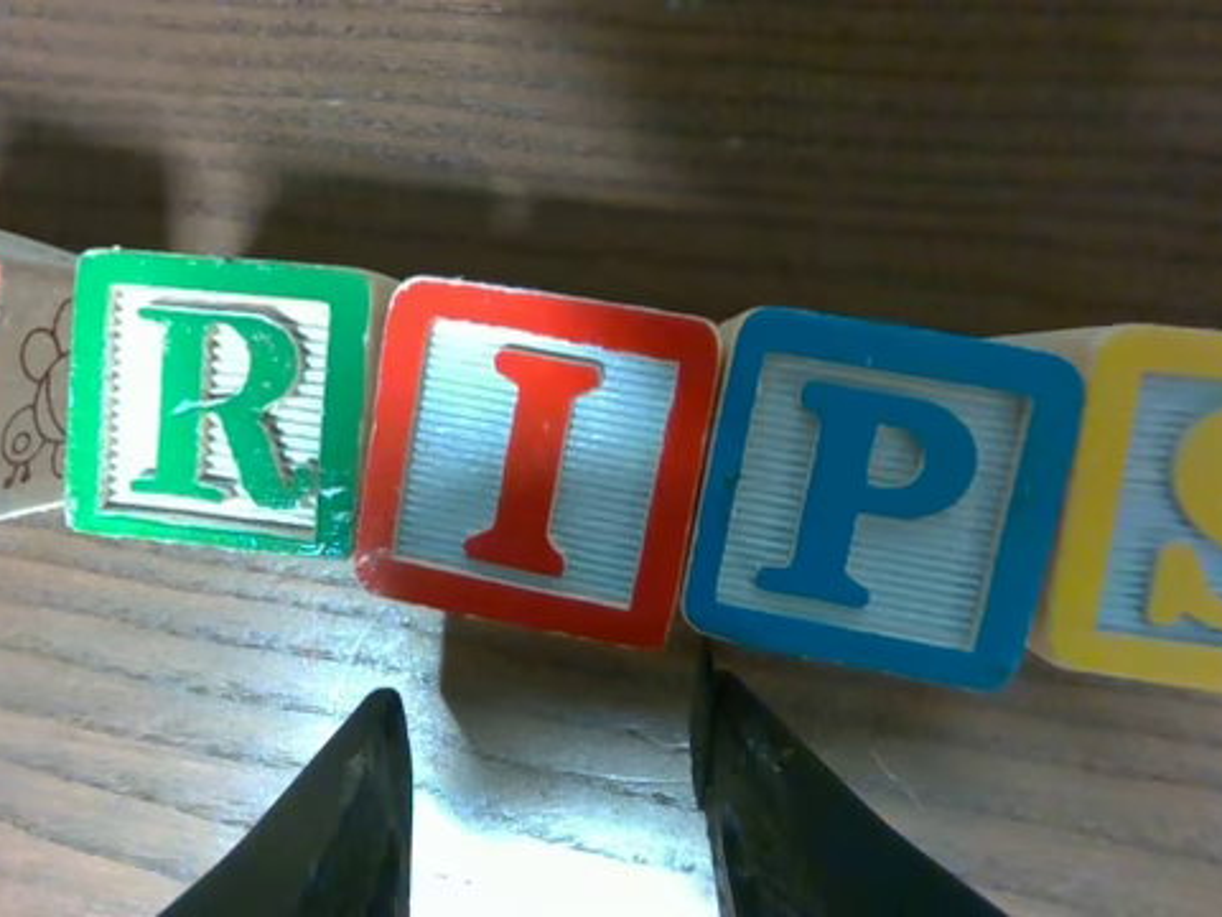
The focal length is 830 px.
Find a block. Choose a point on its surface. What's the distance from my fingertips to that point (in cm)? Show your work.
Where the fingertips would meet: pixel (533, 757), depth ≈ 9.5 cm
Block: pixel (546, 390), depth ≈ 7.4 cm
Ahead = object depth - fingertip depth = 7.4 - 9.5 = -2.1 cm
Right of the fingertips ≈ 0.1 cm
Down from the fingertips ≈ -4.0 cm
Total distance = √(ahead² + right² + down²) = √((-2.1)² + 0.1² + (-4.0)²) = 4.5 cm
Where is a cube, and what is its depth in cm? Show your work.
Position in the image: (894, 431)
Edge pixels: (709, 465), (1055, 528)
Apparent span = √((1055 - 709)² + (528 - 465)²) = 352 px
Physical span ≈ 2.9 cm
Distance from the camera = focal length × physical span / apparent span = 830 × 2.9 / 352 = 6.8 cm
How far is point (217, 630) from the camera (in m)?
0.113
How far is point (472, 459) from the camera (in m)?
0.076
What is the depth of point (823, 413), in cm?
7.1
